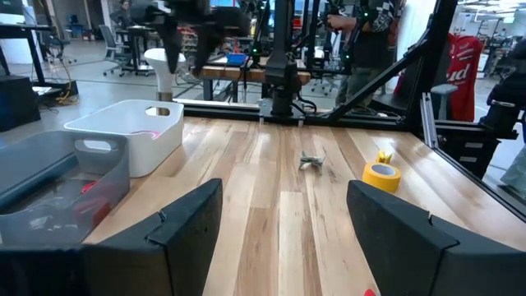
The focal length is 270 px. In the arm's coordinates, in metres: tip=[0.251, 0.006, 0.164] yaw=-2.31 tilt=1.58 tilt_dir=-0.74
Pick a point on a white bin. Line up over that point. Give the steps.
White bin: at (163, 136)
Going straight down, the gripper lands: below the image
Offset right in the image ≈ -0.195 m
Offset up in the image ≈ 0.371 m
Image right, in the arm's axes = (cos(yaw), sin(yaw)) = (cos(-2.31), sin(-2.31)) = (-0.674, -0.739)
Image up, in the arm's axes = (-sin(yaw), cos(yaw)) = (0.739, -0.674)
Move = offset right × image right + offset up × image up = -0.195 × (-0.674, -0.739) + 0.371 × (0.739, -0.674) = (0.406, -0.106) m
Target = tip + move = (0.251, 0.006) + (0.406, -0.106) = (0.657, -0.100) m
Distance to move = √(0.406² + (-0.106)²) = 0.420 m
Lined up already (within 0.02 m)? 0.420 ≥ 0.02, so no
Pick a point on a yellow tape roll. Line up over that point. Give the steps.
Yellow tape roll: at (382, 175)
Going straight down, the gripper lands: below the image
Offset right in the image ≈ 0.193 m
Offset up in the image ≈ 0.310 m
Image right, in the arm's axes = (cos(yaw), sin(yaw)) = (cos(-2.31), sin(-2.31)) = (-0.674, -0.739)
Image up, in the arm's axes = (-sin(yaw), cos(yaw)) = (0.739, -0.674)
Move = offset right × image right + offset up × image up = 0.193 × (-0.674, -0.739) + 0.310 × (0.739, -0.674) = (0.099, -0.352) m
Target = tip + move = (0.251, 0.006) + (0.099, -0.352) = (0.350, -0.346) m
Distance to move = √(0.099² + (-0.352)²) = 0.366 m
Lined up already (within 0.02 m)? 0.366 ≥ 0.02, so no
